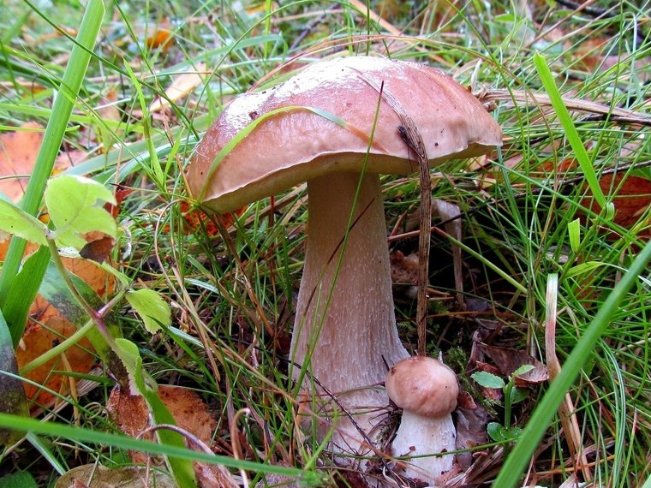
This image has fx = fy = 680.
<question>How wide should I open the fingers to get around the mushroom stem at [345, 308]?</question>
<answer>1.6 in</answer>
<question>Actual length of the mushroom stem at [345, 308], please.</question>
<answer>4.5 in</answer>
<question>If you measured from the camera, would the mushroom cap at [336, 128] or the mushroom stem at [345, 308] be closer?</question>
<answer>the mushroom cap</answer>
